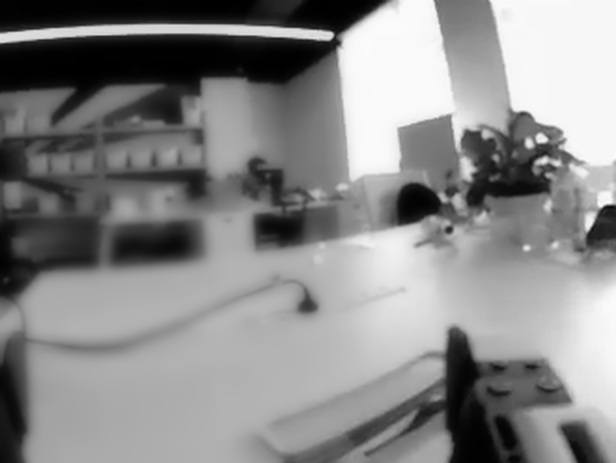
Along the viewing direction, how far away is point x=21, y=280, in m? 3.0 metres.
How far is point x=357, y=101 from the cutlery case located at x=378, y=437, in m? 4.2 metres.
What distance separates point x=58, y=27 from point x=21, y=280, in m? 2.5 metres.
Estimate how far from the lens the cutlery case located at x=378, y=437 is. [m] 0.3 metres.
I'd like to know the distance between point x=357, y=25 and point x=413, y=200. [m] 2.8 metres.
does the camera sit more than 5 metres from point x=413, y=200 Nope.
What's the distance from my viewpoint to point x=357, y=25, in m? 3.8 metres.
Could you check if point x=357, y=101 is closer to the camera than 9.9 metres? Yep.
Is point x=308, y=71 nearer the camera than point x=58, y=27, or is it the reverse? Point x=58, y=27.
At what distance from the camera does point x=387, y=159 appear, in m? 3.9 metres.
